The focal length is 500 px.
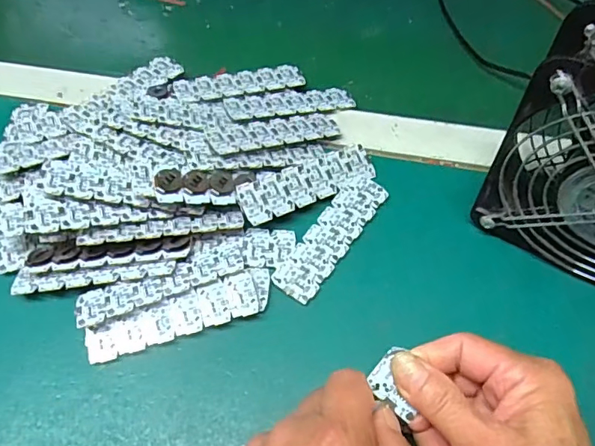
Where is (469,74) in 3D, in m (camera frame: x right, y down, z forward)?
(0.154, -0.133, 0.449)

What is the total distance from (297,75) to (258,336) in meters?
0.229

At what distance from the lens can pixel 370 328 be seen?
315 millimetres

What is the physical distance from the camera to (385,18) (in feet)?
1.626

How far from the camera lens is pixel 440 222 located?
1.158ft

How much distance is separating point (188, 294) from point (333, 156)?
0.145m

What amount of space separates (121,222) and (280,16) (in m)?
0.284

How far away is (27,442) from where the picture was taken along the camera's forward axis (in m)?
0.283

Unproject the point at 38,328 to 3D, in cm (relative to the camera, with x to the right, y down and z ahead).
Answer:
(-16.6, 6.8, 32.0)

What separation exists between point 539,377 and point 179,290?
0.205 m

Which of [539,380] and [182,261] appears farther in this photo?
[182,261]

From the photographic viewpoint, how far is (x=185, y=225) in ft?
1.104

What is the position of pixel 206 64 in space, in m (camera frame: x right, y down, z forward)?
(-0.084, -0.146, 0.461)

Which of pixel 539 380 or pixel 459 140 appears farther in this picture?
pixel 459 140

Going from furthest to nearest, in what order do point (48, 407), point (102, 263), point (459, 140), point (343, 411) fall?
point (459, 140) → point (102, 263) → point (48, 407) → point (343, 411)

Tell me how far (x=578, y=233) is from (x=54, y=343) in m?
0.328

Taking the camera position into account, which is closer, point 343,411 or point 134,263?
point 343,411

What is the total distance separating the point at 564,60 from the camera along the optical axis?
0.230m

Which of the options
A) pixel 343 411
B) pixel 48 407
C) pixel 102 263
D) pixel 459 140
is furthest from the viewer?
pixel 459 140

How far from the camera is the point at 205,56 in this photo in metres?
0.470

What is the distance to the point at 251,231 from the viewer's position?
1.152 feet

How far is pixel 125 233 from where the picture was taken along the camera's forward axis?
0.328m

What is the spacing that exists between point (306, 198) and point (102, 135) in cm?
15.1
